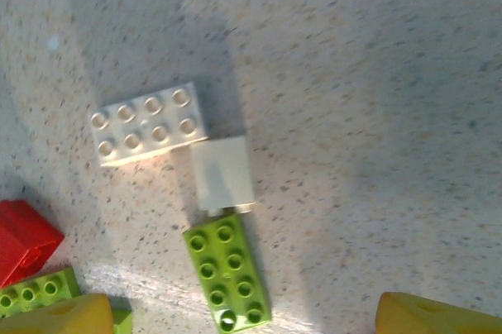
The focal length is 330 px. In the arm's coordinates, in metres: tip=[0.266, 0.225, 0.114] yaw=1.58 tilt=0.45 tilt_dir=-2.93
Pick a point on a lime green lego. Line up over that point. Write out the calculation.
Lime green lego: pixel (217, 246)
Spot straight below the gripper: (259, 243)
Error right in the image ≈ -0.021 m
Error up in the image ≈ 0.002 m
Image right, in the arm's axes = (cos(yaw), sin(yaw)) = (cos(1.58), sin(1.58)) = (-0.009, 1.000)
Image up, in the arm's axes = (-sin(yaw), cos(yaw)) = (-1.000, -0.009)
Move = error right × image right + error up × image up = -0.021 × (-0.009, 1.000) + 0.002 × (-1.000, -0.009) = (-0.002, -0.021) m
Goal = tip + move = (0.266, 0.225) + (-0.002, -0.021) = (0.264, 0.204) m
Length of the move = √((-0.002)² + (-0.021)²) = 0.021 m
Lined up to begin with (within 0.02 m)? 0.021 ≥ 0.02, so no
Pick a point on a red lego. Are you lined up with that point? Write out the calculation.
Red lego: pixel (14, 240)
Spot straight below the gripper: (259, 243)
Error right in the image ≈ -0.134 m
Error up in the image ≈ 0.005 m
Image right, in the arm's axes = (cos(yaw), sin(yaw)) = (cos(1.58), sin(1.58)) = (-0.009, 1.000)
Image up, in the arm's axes = (-sin(yaw), cos(yaw)) = (-1.000, -0.009)
Move = error right × image right + error up × image up = -0.134 × (-0.009, 1.000) + 0.005 × (-1.000, -0.009) = (-0.004, -0.134) m
Goal = tip + move = (0.266, 0.225) + (-0.004, -0.134) = (0.262, 0.091) m
Length of the move = √((-0.004)² + (-0.134)²) = 0.134 m
Lined up (within 0.02 m)? 0.134 ≥ 0.02, so no
